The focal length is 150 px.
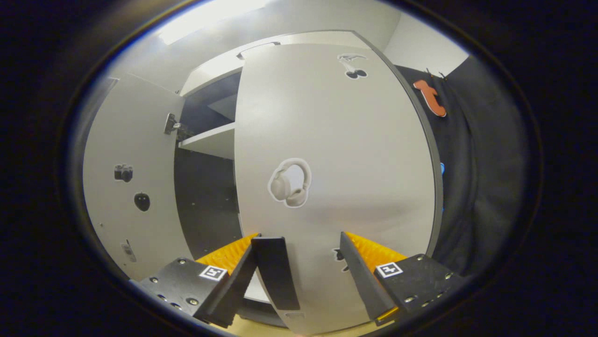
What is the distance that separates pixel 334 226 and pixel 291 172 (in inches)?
3.08

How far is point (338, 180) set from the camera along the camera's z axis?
15.0 centimetres

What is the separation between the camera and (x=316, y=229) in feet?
0.478

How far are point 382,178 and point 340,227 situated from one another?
7.6 centimetres

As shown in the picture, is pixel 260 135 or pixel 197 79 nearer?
pixel 260 135

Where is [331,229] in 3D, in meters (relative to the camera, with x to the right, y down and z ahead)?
(0.033, 0.069, 0.144)

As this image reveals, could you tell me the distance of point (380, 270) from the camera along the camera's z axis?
6.3 centimetres

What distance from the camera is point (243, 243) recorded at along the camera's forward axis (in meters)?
0.120

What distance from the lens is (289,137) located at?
160 mm

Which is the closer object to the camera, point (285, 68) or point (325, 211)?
point (325, 211)

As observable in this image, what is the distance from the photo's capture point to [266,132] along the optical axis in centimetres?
16.3

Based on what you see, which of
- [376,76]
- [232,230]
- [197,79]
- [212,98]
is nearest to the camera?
[376,76]

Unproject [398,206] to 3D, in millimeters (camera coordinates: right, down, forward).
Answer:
(113, 44, 140)

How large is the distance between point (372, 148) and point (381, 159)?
17 mm

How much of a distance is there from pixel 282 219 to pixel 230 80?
0.353 metres

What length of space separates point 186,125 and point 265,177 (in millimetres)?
310

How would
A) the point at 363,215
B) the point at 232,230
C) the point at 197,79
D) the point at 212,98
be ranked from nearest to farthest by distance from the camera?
the point at 363,215 → the point at 197,79 → the point at 212,98 → the point at 232,230

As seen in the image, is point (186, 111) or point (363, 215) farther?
point (186, 111)

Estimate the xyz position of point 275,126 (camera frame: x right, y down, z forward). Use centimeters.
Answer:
(-2.7, -5.9, 16.3)

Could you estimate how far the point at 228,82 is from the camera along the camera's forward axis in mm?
270

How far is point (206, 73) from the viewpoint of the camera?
0.247 metres

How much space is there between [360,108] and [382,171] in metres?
0.089

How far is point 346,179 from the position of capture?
0.491 ft
